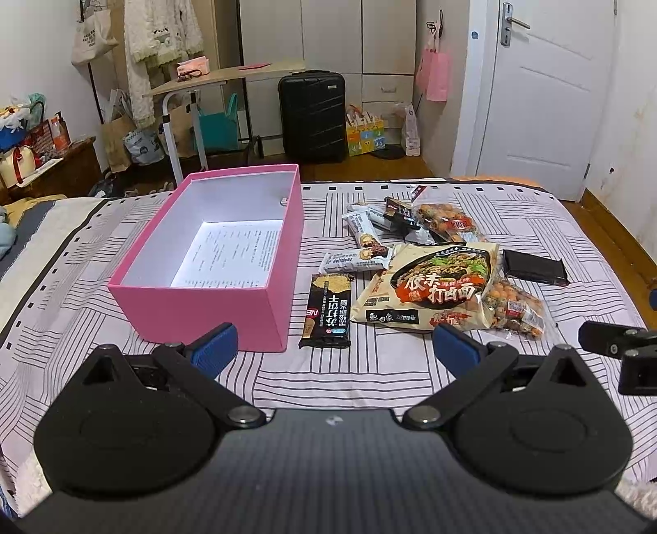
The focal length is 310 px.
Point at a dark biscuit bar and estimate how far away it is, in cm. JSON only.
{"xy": [329, 310], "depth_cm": 36.7}
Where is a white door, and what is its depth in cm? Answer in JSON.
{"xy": [546, 95], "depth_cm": 109.6}
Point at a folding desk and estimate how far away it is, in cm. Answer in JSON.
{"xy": [222, 78], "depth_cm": 85.5}
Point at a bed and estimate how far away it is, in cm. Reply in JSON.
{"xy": [370, 378], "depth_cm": 30.6}
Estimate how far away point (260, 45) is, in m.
1.405
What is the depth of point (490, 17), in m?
0.905
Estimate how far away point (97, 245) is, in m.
0.517
